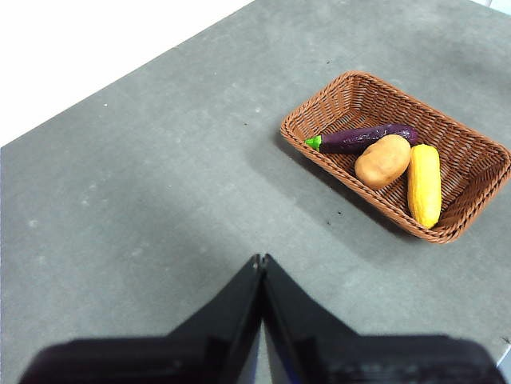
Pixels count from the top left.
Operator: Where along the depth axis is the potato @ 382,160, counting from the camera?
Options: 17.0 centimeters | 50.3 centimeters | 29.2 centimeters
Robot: 50.3 centimeters
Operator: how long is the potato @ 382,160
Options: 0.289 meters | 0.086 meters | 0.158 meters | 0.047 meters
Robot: 0.086 meters
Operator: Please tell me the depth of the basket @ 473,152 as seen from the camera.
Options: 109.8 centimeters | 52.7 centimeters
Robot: 52.7 centimeters
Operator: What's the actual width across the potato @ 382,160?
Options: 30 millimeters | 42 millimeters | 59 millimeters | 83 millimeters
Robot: 59 millimeters
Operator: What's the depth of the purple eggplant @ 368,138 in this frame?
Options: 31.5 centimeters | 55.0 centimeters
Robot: 55.0 centimeters
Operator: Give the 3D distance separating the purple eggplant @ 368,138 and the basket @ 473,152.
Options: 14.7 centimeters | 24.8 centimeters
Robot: 14.7 centimeters
